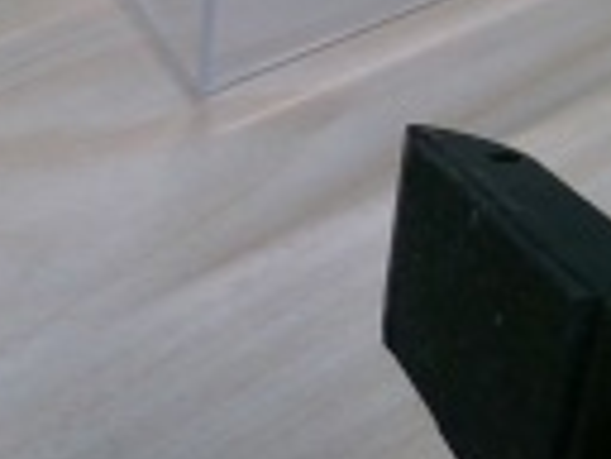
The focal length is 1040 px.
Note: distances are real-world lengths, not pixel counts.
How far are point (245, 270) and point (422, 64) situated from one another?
53 mm

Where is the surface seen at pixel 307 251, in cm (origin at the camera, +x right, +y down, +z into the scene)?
(0.0, 0.3, 16.6)

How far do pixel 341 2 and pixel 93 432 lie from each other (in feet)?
0.273

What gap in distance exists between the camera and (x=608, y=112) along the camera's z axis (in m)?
0.189

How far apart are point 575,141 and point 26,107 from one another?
92 mm

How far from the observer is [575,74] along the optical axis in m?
0.192

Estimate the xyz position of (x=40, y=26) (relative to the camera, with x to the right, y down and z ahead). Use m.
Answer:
(-0.048, -0.037, 0.184)

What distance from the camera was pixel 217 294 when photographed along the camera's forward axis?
0.159 m

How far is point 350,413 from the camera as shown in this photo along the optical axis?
0.498 feet

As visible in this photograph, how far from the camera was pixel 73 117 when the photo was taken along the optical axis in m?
0.174

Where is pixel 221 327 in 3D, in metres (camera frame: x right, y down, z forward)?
(-0.013, 0.015, 0.156)

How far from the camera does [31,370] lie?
14.8cm

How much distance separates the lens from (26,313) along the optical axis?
0.501 feet

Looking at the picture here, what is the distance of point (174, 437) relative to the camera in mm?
146

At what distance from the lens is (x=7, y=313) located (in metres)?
0.152
